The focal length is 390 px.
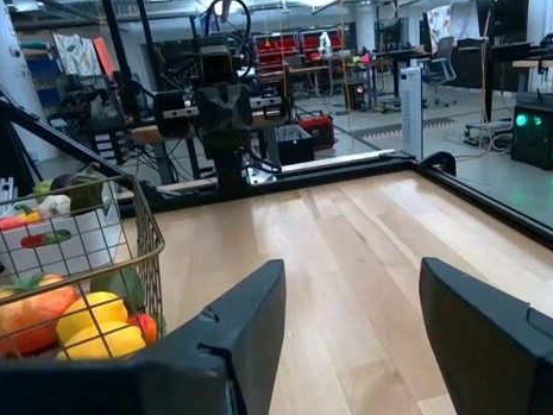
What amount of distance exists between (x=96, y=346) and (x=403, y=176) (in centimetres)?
61.3

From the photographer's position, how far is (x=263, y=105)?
59.1 cm

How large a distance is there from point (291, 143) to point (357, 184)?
8.882 feet

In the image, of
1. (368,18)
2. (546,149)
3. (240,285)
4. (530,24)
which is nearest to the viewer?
(240,285)

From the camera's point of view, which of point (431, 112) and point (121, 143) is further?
point (431, 112)

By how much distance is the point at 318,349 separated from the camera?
331mm

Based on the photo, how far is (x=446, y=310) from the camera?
0.084 meters

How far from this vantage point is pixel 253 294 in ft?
0.274

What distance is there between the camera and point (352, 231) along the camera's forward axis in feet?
1.782

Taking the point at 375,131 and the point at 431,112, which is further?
the point at 431,112

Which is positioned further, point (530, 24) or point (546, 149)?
point (530, 24)

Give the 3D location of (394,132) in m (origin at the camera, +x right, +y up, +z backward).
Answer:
(1.241, 0.787, -3.969)

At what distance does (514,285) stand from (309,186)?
1.530 feet

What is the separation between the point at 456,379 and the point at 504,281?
13.87 inches

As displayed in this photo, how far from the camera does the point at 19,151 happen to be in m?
0.703

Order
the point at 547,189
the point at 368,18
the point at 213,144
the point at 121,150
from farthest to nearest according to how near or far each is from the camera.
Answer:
the point at 368,18 > the point at 547,189 > the point at 121,150 > the point at 213,144

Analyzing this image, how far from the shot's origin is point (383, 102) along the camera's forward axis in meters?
4.581

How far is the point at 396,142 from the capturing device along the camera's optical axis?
363.1cm

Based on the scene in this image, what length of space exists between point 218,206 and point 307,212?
185 mm

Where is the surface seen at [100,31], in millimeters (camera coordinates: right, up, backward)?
(-1657, 1673, -3867)

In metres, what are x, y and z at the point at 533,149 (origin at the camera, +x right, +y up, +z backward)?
(2.126, 0.485, -2.989)

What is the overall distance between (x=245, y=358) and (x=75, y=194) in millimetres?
580

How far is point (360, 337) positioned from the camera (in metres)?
0.334
